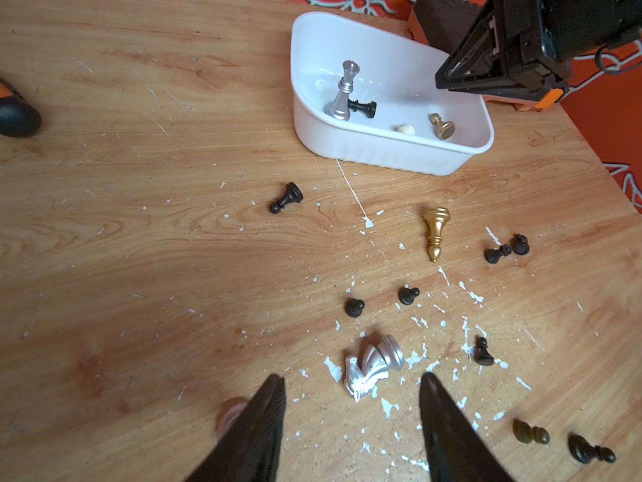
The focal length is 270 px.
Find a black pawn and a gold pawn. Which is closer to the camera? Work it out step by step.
Black pawn: at (291, 196), depth: about 26.0 cm
Gold pawn: at (438, 216), depth: about 29.9 cm
Depths: 26.0 < 29.9
Closer to the camera: black pawn
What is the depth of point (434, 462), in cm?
7.9
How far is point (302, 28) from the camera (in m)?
0.30
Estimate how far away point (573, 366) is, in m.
0.30
